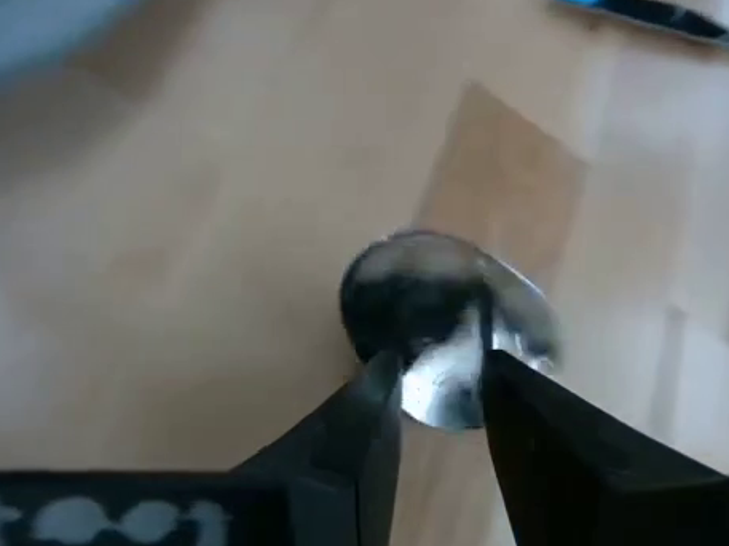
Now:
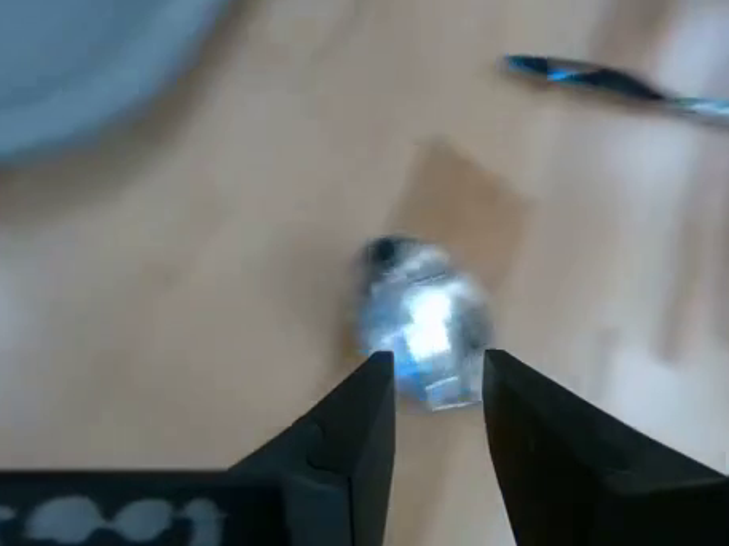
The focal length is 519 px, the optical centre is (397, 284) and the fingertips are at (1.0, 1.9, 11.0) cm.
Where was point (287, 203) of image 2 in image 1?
[301, 168]
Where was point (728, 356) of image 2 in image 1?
out of view
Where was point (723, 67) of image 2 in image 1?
out of view
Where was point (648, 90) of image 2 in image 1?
[716, 30]
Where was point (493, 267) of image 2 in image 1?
[547, 239]
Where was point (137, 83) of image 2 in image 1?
[102, 4]
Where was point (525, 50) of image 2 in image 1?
out of view
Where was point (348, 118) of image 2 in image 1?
[371, 63]
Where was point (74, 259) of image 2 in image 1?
[37, 239]
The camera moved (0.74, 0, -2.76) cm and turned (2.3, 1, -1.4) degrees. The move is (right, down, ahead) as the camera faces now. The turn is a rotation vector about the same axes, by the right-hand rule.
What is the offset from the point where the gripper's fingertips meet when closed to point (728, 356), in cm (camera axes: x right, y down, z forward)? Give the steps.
Match in image 1: out of view, so can't triangulate
Depth by eye ~ 22.6 cm
Right of the camera ~ 14.6 cm
Down from the camera ~ 3.2 cm
Offset = (right, down, depth) - fingertips = (14.6, 3.2, 22.6) - (1.0, 1.9, 11.0) = (13.6, 1.3, 11.6) cm
If I closed now, would that point be between the fingertips? no
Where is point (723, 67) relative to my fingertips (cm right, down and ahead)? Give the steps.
Match in image 1: out of view, so can't triangulate
Depth by eye ~ 27.2 cm
Right of the camera ~ 17.3 cm
Down from the camera ~ -11.5 cm
Offset = (right, down, depth) - fingertips = (17.3, -11.5, 27.2) - (1.0, 1.9, 11.0) = (16.3, -13.4, 16.2) cm
If I closed now, would that point be between the fingertips? no
